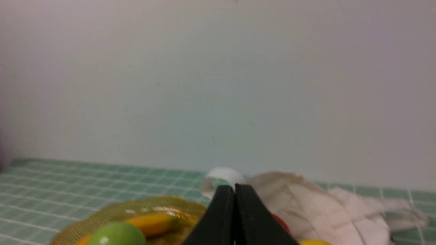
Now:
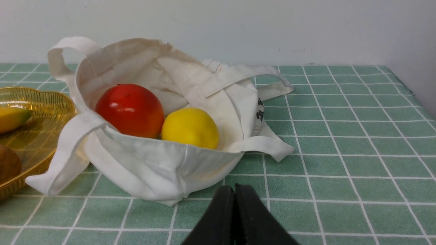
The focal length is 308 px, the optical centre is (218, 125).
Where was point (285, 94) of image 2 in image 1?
[419, 227]
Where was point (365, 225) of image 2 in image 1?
out of view
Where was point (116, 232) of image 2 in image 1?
out of view
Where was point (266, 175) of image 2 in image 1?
out of view
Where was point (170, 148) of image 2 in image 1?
out of view
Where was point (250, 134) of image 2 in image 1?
out of view
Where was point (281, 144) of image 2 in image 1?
out of view
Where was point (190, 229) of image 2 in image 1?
out of view
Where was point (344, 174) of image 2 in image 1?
out of view
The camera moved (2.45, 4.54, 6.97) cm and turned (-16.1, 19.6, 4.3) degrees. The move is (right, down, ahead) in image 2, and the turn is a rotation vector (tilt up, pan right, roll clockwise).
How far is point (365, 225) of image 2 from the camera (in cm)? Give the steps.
Same point in image 1: out of view, so can't triangulate
Estimated depth ~ 32.3 cm
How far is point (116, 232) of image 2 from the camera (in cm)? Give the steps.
Same point in image 1: out of view, so can't triangulate
Estimated depth ~ 30.6 cm
